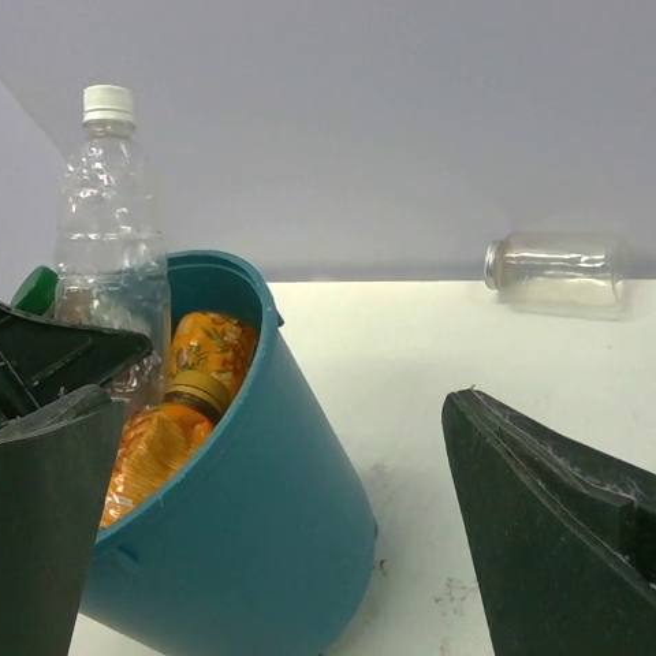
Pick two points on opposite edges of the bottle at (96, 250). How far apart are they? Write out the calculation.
Real size: about 6.7 cm
Edges: (56, 250), (166, 250)
Size in pixels = 166 - 56 = 110 px
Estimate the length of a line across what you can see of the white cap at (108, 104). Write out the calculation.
Real size: about 2.9 cm
Edges: (84, 104), (133, 104)
Size in pixels = 133 - 84 = 49 px
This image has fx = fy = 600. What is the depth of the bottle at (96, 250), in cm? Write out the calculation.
Distance = focal length * real size / size in pixels = 600 * 6.7 / 110 = 36.5 cm
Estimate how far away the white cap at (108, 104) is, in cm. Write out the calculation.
Distance = focal length * real size / size in pixels = 600 * 2.9 / 49 = 35.5 cm
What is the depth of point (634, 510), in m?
0.073
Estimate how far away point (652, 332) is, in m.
0.543
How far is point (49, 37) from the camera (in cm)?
70.1
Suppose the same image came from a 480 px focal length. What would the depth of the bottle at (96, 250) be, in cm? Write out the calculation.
Distance = focal length * real size / size in pixels = 480 * 6.7 / 110 = 29.2 cm
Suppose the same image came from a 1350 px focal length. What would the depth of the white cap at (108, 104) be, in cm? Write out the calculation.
Distance = focal length * real size / size in pixels = 1350 * 2.9 / 49 = 79.9 cm
